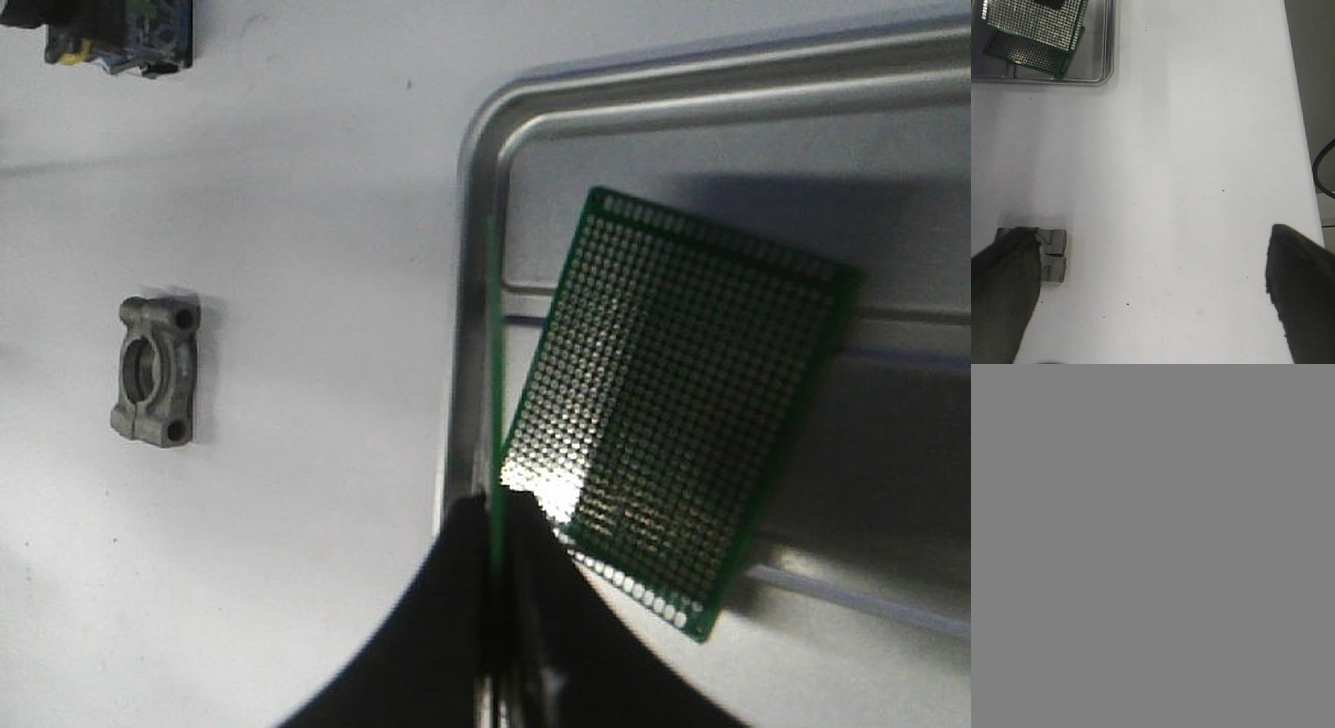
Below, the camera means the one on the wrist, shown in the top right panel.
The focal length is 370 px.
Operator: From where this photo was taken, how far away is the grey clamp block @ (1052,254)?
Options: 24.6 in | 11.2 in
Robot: 11.2 in
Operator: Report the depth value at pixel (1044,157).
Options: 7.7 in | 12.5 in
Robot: 12.5 in
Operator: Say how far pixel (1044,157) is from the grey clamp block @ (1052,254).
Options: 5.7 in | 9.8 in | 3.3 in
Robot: 3.3 in
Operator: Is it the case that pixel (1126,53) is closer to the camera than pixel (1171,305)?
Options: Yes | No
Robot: No
